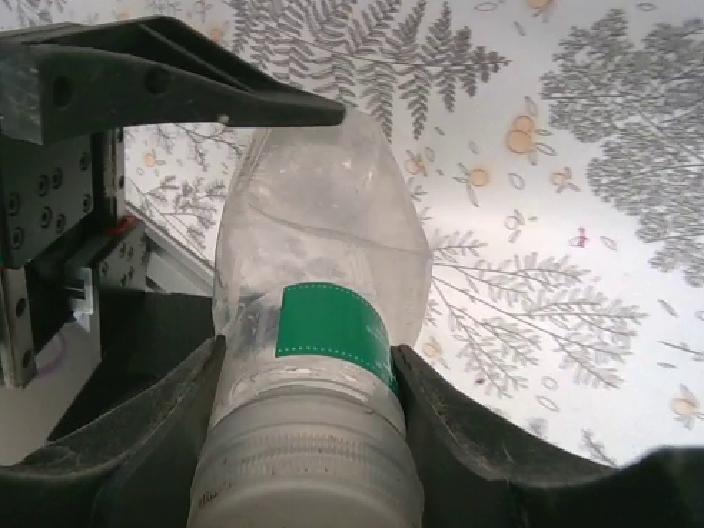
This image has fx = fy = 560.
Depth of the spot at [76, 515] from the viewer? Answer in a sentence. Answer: In camera coordinates, the spot at [76, 515] has a depth of 5.1 centimeters.
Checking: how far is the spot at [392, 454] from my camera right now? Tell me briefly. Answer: The depth of the spot at [392, 454] is 9.3 centimeters.
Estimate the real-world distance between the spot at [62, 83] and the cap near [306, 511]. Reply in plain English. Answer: Straight-line distance, the spot at [62, 83] to the cap near [306, 511]: 11.7 centimeters.
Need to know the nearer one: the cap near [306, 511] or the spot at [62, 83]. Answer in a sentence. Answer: Of the spot at [62, 83] and the cap near [306, 511], the one nearer the lens is the cap near [306, 511].
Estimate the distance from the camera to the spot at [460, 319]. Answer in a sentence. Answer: The range from the camera to the spot at [460, 319] is 29.6 centimeters.
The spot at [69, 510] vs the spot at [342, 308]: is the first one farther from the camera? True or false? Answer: False.
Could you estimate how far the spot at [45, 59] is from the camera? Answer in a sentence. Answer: As far as I can tell, the spot at [45, 59] is 12.6 centimeters from the camera.
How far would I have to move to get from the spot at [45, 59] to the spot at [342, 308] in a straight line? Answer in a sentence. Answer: Measured in 3D, the distance from the spot at [45, 59] to the spot at [342, 308] is 9.0 centimeters.
